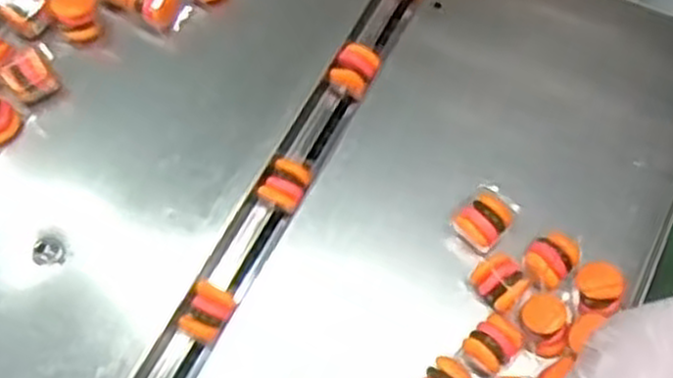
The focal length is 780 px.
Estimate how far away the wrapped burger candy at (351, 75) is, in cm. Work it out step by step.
Endpoints: (368, 46), (338, 94)
Actual span ≈ 4.2 cm
Apparent span = √((368 - 338)² + (94 - 46)²) = 57 px
Depth = focal length · actual span / apparent span = 780 · 4.2 / 57 = 57.5 cm
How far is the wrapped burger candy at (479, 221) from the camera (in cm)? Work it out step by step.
Endpoints: (505, 198), (463, 243)
Actual span ≈ 4.0 cm
Apparent span = √((505 - 463)² + (243 - 198)²) = 62 px
Depth = focal length · actual span / apparent span = 780 · 4.0 / 62 = 50.3 cm
